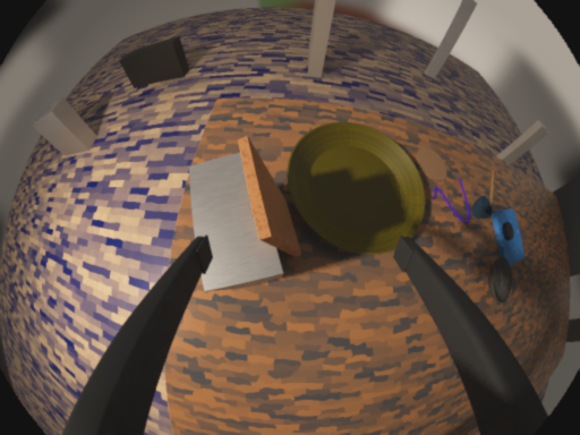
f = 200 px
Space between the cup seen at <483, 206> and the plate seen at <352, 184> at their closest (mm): 175
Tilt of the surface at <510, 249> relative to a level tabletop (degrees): 0
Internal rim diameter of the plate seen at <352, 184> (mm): 240
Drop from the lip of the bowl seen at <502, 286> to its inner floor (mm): 26
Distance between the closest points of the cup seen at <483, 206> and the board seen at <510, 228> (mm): 56
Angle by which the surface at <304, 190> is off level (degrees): 38
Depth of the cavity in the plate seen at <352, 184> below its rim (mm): 29
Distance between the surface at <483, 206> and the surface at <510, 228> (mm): 124
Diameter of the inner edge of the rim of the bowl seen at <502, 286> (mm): 103
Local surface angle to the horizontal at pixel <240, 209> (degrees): 0
